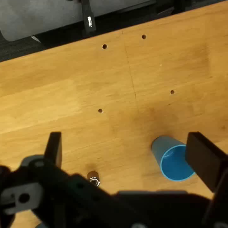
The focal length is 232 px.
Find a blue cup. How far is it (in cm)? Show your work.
Pixel: (173, 161)
Opposite edges: (163, 135), (183, 180)
Span in the image = √((183 - 163)² + (180 - 135)²) = 49 px
Actual span ≈ 10.0 cm
Distance from the camera = focal length × actual span / span in the image = 232 × 10.0 / 49 = 47.3 cm
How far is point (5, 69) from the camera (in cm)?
47.1
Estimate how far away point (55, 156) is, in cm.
12.6
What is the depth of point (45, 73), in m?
0.48
